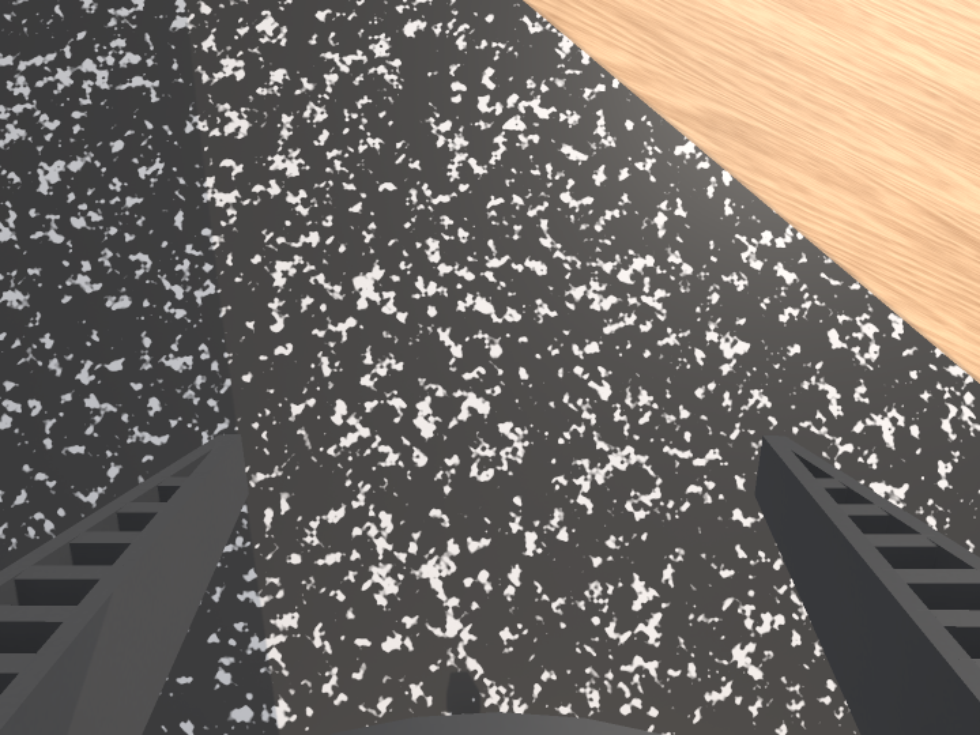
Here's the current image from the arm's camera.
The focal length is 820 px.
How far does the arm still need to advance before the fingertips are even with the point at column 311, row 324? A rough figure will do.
0.14 meters
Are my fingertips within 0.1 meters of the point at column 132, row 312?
no
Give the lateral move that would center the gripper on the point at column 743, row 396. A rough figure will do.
right by 0.08 meters
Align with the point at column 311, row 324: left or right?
left
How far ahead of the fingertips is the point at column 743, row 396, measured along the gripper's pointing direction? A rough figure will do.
0.14 meters
